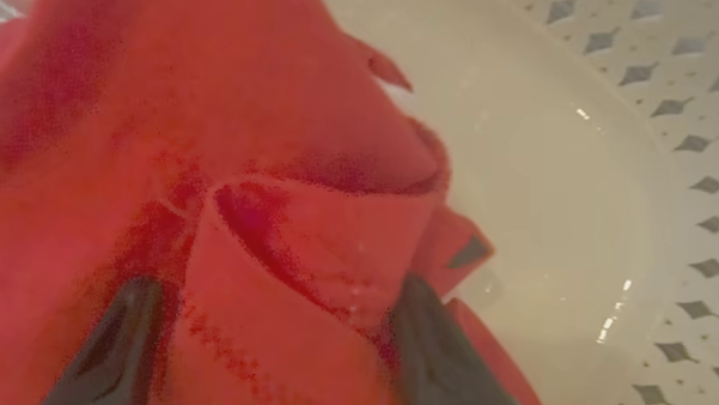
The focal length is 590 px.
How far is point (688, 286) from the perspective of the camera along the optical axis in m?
0.150

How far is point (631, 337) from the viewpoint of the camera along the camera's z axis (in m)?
0.158

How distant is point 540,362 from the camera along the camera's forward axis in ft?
0.533

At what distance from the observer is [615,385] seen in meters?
0.157

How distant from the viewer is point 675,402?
0.143 m

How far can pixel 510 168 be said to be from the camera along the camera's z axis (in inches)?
6.28

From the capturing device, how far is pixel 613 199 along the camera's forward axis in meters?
0.156

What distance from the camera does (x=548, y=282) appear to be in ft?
0.531
